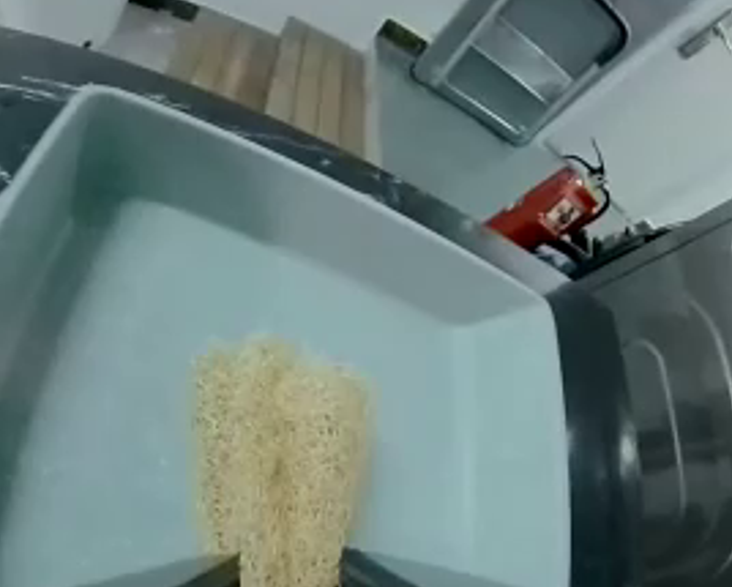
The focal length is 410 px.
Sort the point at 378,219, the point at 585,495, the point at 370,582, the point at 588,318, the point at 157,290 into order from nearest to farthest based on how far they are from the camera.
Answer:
the point at 370,582, the point at 157,290, the point at 378,219, the point at 585,495, the point at 588,318

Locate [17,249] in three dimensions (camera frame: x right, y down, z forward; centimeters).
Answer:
(-9.0, -1.4, 8.6)

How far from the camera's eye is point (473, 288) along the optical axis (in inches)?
7.08

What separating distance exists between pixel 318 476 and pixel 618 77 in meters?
2.33

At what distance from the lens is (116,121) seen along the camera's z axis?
10.9 cm

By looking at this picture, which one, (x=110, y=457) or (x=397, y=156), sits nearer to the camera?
(x=110, y=457)

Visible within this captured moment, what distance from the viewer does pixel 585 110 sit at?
194.9cm

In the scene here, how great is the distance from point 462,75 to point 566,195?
3.138ft

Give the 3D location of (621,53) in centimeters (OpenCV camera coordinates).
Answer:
(104.0, -97.7, 147.7)

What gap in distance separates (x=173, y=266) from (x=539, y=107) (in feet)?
6.43

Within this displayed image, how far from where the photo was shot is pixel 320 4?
1.54 m

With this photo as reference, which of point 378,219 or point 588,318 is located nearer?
point 378,219

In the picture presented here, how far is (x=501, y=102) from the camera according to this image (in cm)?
170.3

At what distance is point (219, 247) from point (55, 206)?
5.8 centimetres

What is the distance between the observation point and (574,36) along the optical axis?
144.7 cm

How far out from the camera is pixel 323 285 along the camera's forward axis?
0.17 meters

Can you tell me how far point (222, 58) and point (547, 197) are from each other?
121.8 cm

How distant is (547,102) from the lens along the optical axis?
169.7 cm

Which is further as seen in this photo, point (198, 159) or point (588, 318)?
point (588, 318)

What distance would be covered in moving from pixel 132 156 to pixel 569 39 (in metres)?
1.86

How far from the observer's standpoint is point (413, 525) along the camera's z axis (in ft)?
0.47

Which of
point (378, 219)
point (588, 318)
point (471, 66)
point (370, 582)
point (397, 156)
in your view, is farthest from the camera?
point (471, 66)

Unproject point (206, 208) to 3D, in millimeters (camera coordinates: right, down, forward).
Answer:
(-55, -31, 138)
